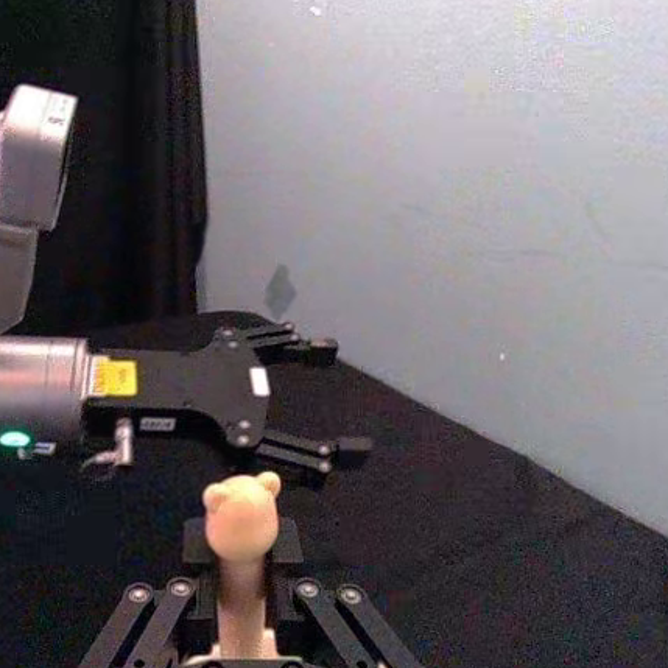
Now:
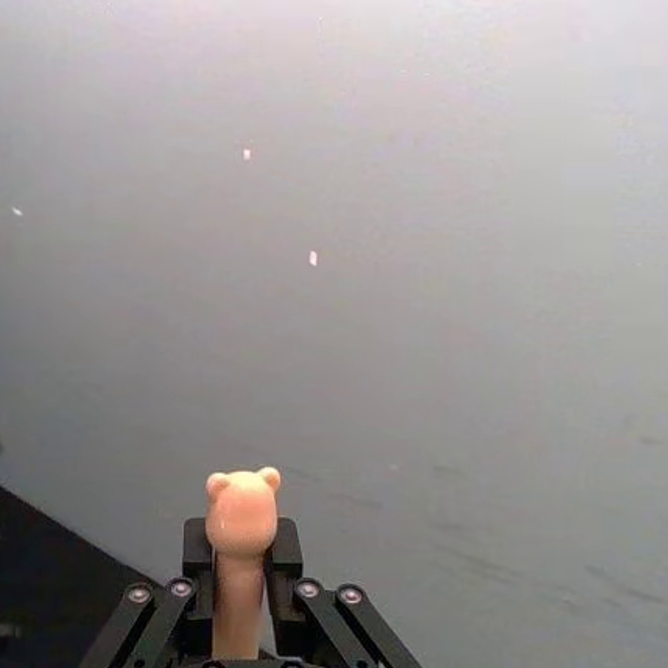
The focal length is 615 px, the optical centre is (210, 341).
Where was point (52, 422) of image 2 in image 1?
[356, 258]
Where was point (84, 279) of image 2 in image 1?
[405, 73]
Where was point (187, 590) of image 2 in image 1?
on the gripper
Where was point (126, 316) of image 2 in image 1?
[464, 110]
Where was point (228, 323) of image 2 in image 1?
[638, 84]
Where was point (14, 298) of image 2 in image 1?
[311, 118]
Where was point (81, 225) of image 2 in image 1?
[402, 2]
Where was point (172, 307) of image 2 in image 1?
[538, 82]
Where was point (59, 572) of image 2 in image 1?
[372, 416]
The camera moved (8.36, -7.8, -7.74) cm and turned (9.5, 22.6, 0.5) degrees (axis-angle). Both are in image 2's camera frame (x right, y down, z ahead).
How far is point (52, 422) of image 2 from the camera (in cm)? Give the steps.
Match in image 1: (356, 258)
Lens distortion: small
Corrected for the turn = (356, 258) rotated by (-9.5, -22.6, -0.5) degrees = (109, 362)
Disparity in y = 362 − 422 = -60 px
Pixels from centre = 362 − 341 = 21 px
Depth = (focal length × move down − pixels from centre × move ahead) ÷ disparity = (615 × (-7.8) − 21 × (-7.74)) ÷ (-60) = (-4797 − (-162.54)) ÷ (-60) = -4634.46 ÷ (-60) = 77.2 cm
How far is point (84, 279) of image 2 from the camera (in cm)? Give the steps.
Match in image 1: (405, 73)
Lens distortion: small
Corrected for the turn = (405, 73) rotated by (-9.5, -22.6, -0.5) degrees = (150, 196)
Disparity in y = 196 − 279 = -83 px
Pixels from centre = 196 − 341 = -145 px
Depth = (focal length × move down − pixels from centre × move ahead) ÷ disparity = (615 × (-7.8) − (-145) × (-7.74)) ÷ (-83) = (-4797 − 1122.3) ÷ (-83) = -5919.3 ÷ (-83) = 71.3 cm
